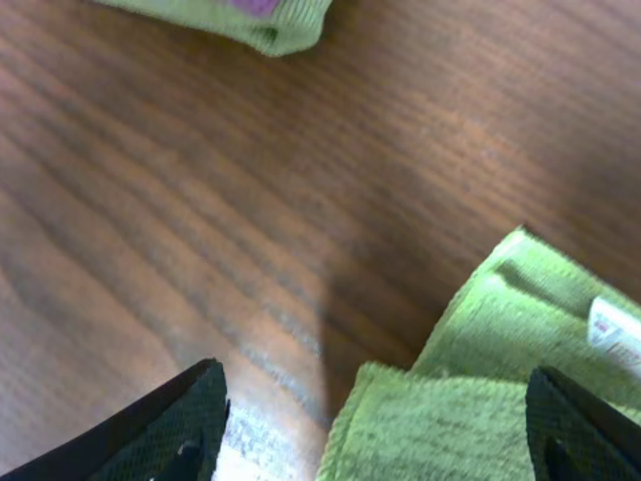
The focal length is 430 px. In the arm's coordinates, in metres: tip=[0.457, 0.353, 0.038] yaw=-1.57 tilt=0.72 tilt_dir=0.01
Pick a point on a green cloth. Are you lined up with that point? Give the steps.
Green cloth: pixel (429, 425)
Where the gripper would land if it went straight down: (374, 391)
Error right in the picture ≈ 0.015 m
Error up in the picture ≈ -0.009 m
Picture right, in the arm's axes = (cos(yaw), sin(yaw)) = (cos(-1.57), sin(-1.57)) = (0.001, -1.000)
Picture up, in the arm's axes = (-sin(yaw), cos(yaw)) = (1.000, 0.001)
Move = error right × picture right + error up × picture up = 0.015 × (0.001, -1.000) + (-0.009) × (1.000, 0.001) = (-0.009, -0.015) m
Target = tip + move = (0.457, 0.353) + (-0.009, -0.015) = (0.448, 0.338) m
Distance to move = √((-0.009)² + (-0.015)²) = 0.017 m
Lined up (within 0.02 m)? 0.017 < 0.02, so yes
